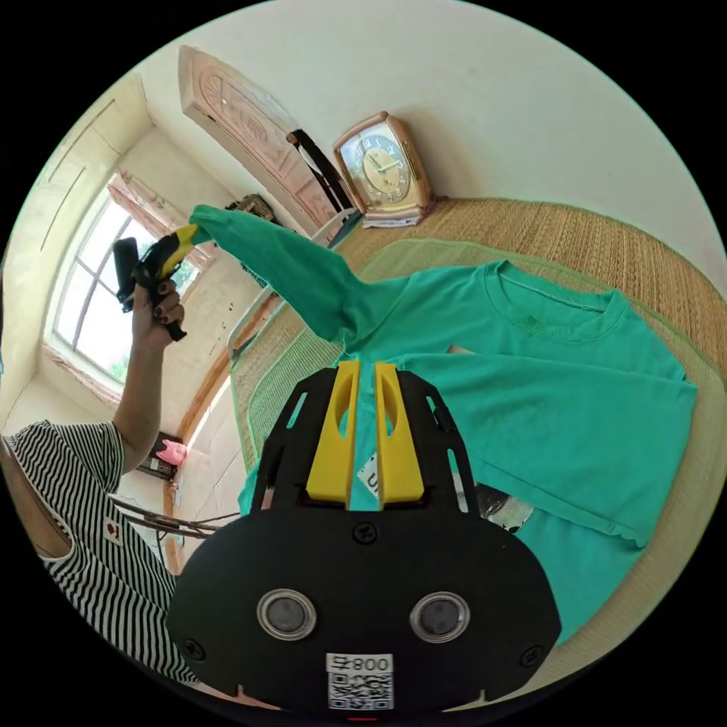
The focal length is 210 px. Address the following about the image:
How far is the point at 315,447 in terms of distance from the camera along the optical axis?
0.072 metres

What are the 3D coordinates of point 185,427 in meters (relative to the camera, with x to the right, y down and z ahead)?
(-3.326, 1.053, 2.961)

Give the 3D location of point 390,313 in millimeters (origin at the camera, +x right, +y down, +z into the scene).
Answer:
(52, -124, 452)

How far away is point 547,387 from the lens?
0.226 metres

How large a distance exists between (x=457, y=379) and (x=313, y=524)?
0.300 meters

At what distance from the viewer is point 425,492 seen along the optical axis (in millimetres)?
61

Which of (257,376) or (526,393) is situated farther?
(257,376)

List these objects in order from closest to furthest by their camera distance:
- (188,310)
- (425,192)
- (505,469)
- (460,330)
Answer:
(505,469) → (460,330) → (425,192) → (188,310)

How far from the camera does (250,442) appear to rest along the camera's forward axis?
53.1cm

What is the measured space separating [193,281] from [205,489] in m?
2.728

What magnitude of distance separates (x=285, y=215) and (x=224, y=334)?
6.632ft

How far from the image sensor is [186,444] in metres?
2.852

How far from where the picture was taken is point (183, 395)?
2.820m

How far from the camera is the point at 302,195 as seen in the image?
50.81 inches

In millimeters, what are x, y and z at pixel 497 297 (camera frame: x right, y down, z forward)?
(233, -128, 324)

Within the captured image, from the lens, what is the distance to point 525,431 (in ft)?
0.734

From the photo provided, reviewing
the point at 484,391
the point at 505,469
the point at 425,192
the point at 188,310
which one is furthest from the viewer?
the point at 188,310

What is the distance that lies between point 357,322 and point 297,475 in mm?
429

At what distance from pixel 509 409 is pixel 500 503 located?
0.410ft

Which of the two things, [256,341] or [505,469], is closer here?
[505,469]

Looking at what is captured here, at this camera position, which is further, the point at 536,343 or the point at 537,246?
the point at 537,246

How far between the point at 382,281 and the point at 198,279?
2904 mm

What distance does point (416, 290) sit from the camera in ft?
1.414
